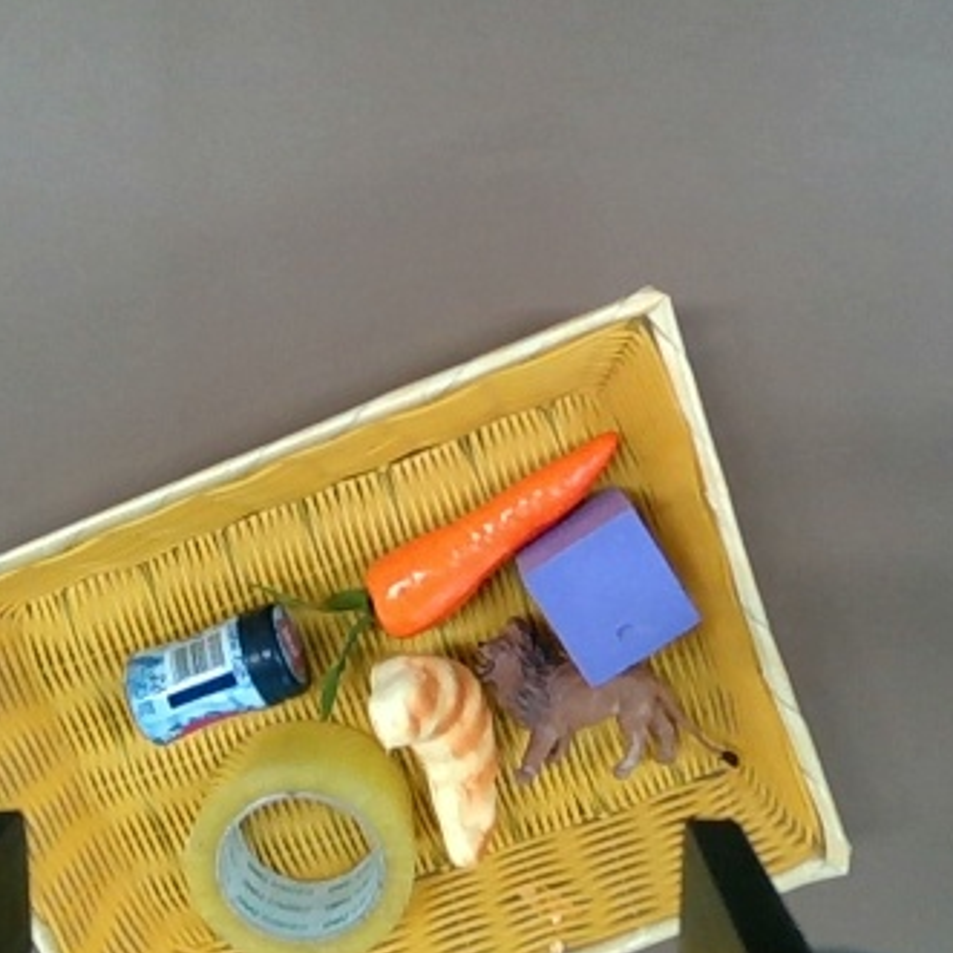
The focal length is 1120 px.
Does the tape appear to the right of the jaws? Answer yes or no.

no

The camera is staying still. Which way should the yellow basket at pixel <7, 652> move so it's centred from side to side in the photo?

right

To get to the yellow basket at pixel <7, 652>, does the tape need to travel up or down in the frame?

up

